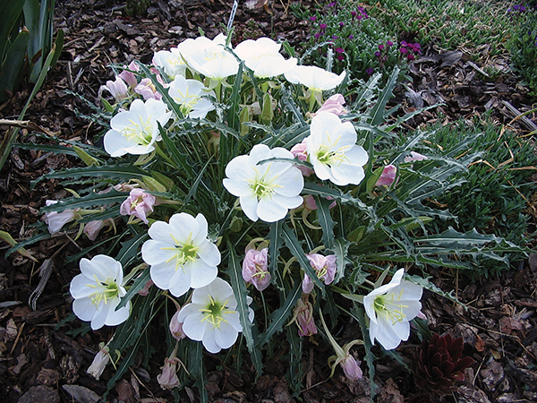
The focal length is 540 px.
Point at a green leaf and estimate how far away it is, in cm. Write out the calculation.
Position in the image: (243, 308)
Endpoints: (229, 247), (259, 375)
Span in pixels = sqrt((259 - 229)^2 + (375 - 247)^2) = 131 px
True span: about 13.2 cm
Depth = focal length * true span / span in pixels = 540 * 13.2 / 131 = 54.4 cm
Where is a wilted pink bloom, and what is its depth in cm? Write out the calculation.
Position in the image: (257, 269)
Endpoints: (254, 249), (259, 290)
Span in pixels = sqrt((259 - 254)^2 + (290 - 249)^2) = 41 px
True span: about 4.1 cm
Depth = focal length * true span / span in pixels = 540 * 4.1 / 41 = 54.0 cm
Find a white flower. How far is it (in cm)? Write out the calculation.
Position in the image: (181, 253)
Endpoints: (173, 215), (188, 289)
Span in pixels = sqrt((188 - 173)^2 + (289 - 215)^2) = 76 px
True span: about 7.3 cm
Depth = focal length * true span / span in pixels = 540 * 7.3 / 76 = 51.9 cm
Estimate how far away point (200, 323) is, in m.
0.54
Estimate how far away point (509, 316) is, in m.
0.74
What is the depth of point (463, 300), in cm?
75.2
